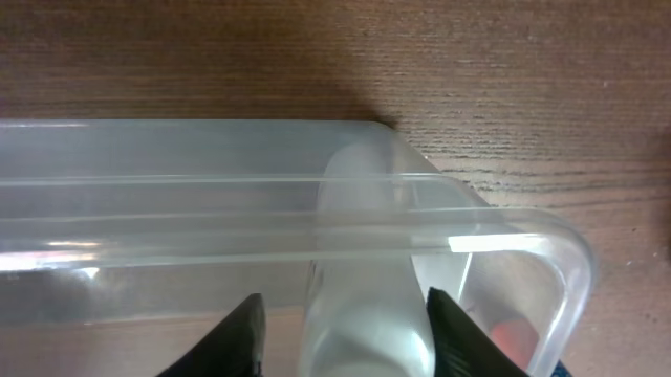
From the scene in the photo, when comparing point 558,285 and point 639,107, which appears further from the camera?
point 639,107

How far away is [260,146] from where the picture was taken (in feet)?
0.492

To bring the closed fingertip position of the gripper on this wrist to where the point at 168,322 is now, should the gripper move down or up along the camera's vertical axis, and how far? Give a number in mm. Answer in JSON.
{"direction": "down", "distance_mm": 42}

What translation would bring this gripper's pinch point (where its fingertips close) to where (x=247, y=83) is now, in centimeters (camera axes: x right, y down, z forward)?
(-3.5, -7.8, 4.5)

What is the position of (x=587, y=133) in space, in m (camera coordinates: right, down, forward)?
(0.128, -0.027, 0.169)

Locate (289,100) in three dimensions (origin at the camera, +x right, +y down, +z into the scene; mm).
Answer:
(-18, -37, 145)

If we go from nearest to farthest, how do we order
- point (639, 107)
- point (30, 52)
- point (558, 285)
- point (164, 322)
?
point (558, 285), point (30, 52), point (639, 107), point (164, 322)

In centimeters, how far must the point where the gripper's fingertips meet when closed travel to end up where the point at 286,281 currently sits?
10.0

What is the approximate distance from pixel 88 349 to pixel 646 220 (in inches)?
13.31

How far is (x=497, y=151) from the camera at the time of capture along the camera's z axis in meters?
0.168

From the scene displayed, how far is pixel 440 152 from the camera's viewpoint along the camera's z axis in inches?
6.49

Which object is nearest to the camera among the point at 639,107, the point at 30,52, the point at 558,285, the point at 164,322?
the point at 558,285

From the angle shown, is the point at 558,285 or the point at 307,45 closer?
the point at 558,285

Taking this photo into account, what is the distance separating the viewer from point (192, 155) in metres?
0.148

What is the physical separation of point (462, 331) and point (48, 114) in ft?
0.548

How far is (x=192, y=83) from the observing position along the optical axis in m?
0.137

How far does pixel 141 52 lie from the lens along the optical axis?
13.0 centimetres

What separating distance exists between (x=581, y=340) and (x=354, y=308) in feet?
0.881

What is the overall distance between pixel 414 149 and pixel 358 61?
4.9cm

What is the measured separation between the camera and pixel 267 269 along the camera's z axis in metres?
0.184

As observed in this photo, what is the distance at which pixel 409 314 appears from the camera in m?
0.072

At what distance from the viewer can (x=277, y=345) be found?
213mm

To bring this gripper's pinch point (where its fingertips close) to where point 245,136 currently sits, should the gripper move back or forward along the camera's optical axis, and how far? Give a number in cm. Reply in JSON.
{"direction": "forward", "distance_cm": 5.3}

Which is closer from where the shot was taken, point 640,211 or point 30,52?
point 30,52

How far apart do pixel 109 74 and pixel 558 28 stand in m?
0.186

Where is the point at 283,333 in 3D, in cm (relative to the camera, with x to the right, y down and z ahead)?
(-3.0, 9.0, 20.9)
